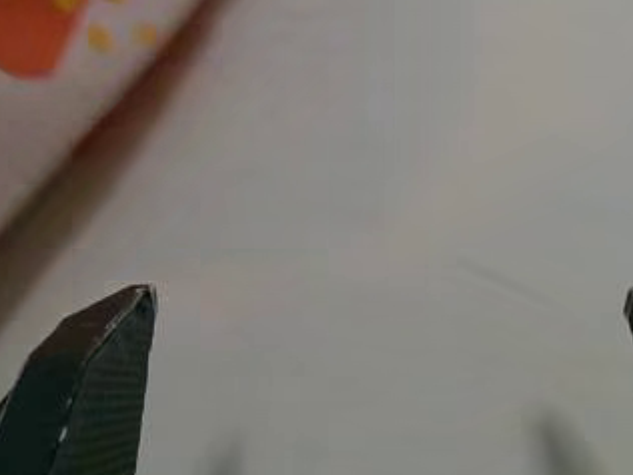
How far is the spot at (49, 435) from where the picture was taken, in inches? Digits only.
3.0
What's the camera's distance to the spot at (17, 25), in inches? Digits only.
8.6
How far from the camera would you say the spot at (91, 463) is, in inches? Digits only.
3.2
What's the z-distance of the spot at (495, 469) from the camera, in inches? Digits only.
6.7
